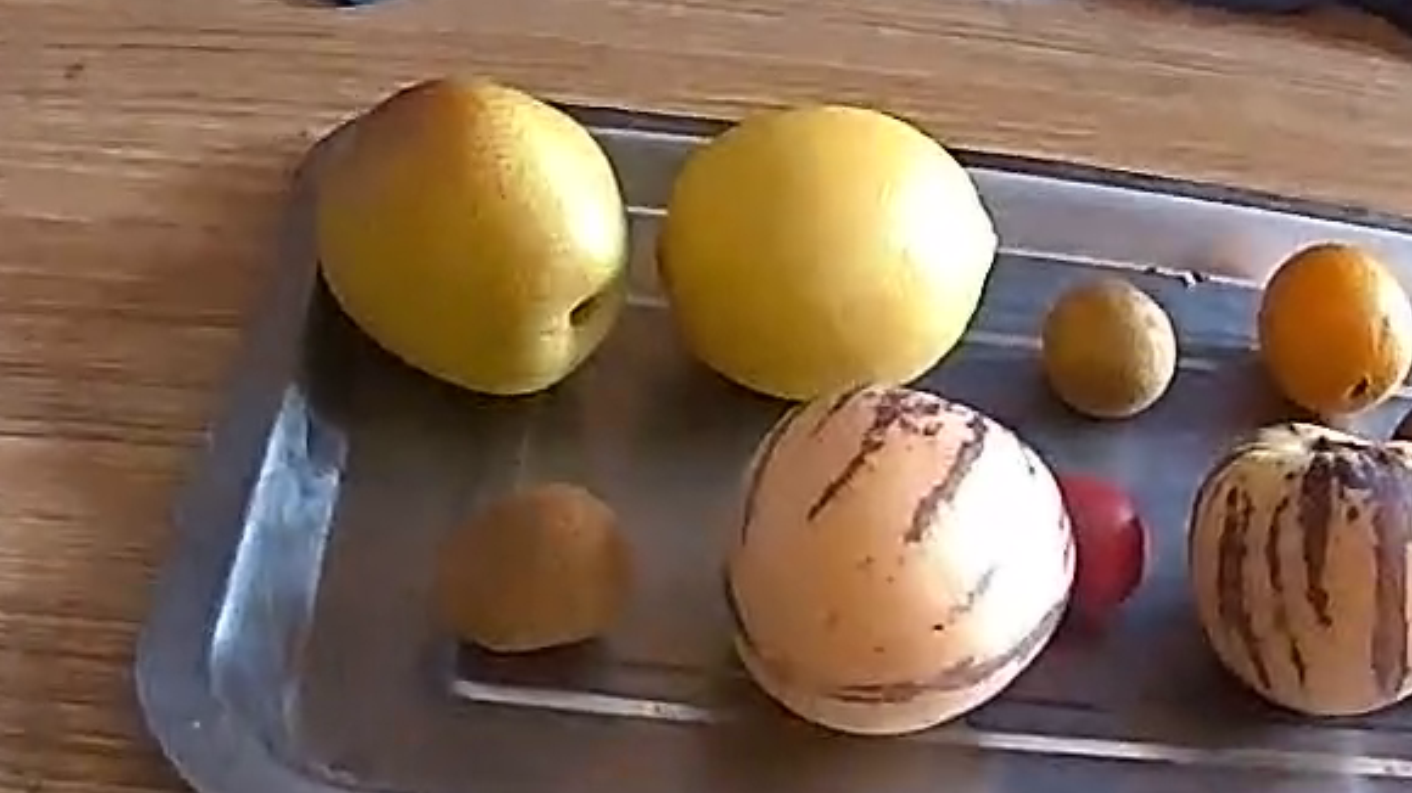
In this image, is the pear located at (466,210) narrower than 80 millimetres? Answer yes or no.
Yes
How wide must the gripper open to fit around the small round brown fruit located at (534,572)? Use a full sentence.
The width across the small round brown fruit located at (534,572) works out to 30 millimetres.
